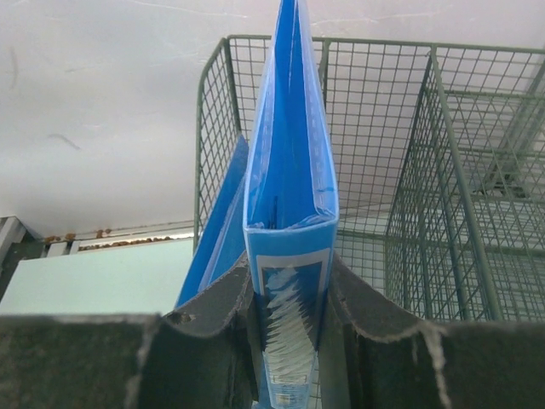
(1) Give me the range from the camera to the surface at (94, 92).
Solution: 16.7 inches.
(2) The surface at (114, 257) to the blue folder at (289, 170), how far?
Solution: 17.8 inches.
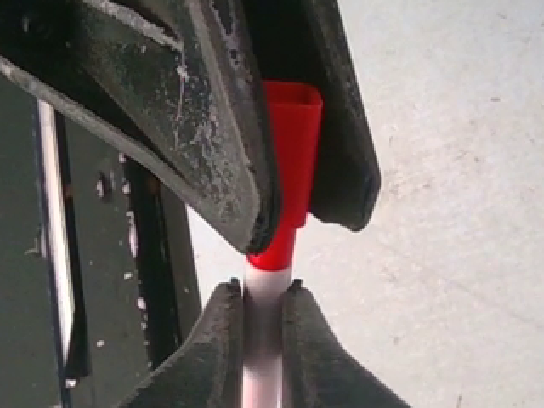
(3) Give me the range from the camera to the surface at (510, 186).
Solution: 11.5 inches.
(4) The surface at (21, 38) to the surface at (446, 391), how far?
Solution: 8.4 inches.
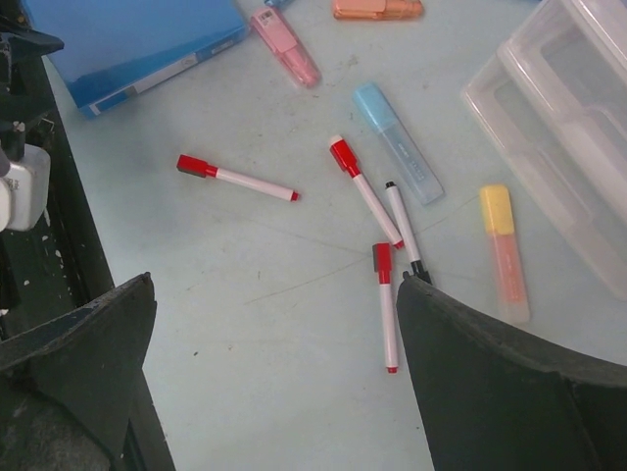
(5) Give me the range from the camera to the red-capped markers at (236, 179).
Solution: 14.0 inches.
(6) The surface at (521, 402) to the red-capped markers at (236, 179), how far?
Solution: 12.1 inches.
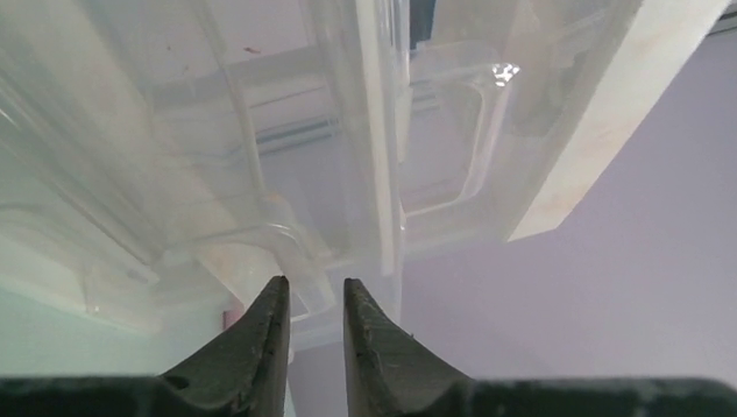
(7) Give me the range from the camera to the surface at (518, 290).
Solution: 27.8 inches.
(8) The surface at (518, 290) to the surface at (685, 170), how far?
Solution: 11.7 inches.
